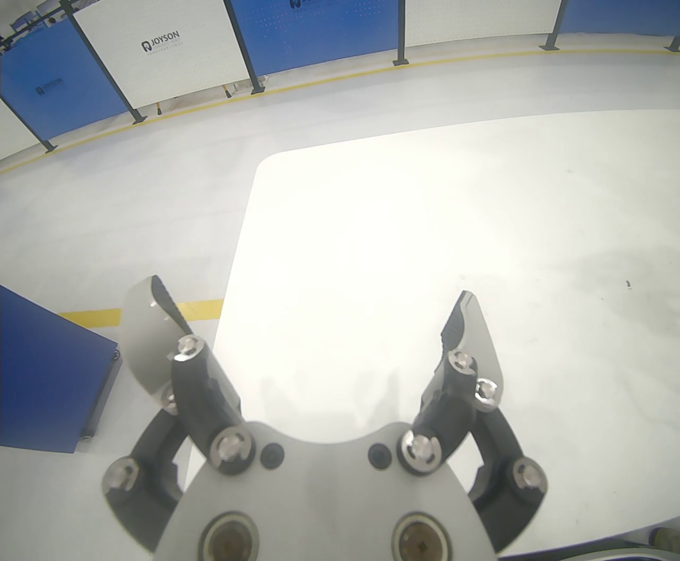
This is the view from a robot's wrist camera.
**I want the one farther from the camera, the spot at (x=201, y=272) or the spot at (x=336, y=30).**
the spot at (x=336, y=30)

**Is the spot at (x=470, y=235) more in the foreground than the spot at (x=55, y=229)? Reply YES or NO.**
YES

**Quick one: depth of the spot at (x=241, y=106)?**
8.4 feet

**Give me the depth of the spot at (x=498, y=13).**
6.7 feet

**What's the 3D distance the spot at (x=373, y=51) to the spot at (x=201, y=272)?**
9.0 feet

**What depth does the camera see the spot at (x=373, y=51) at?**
8.0 feet

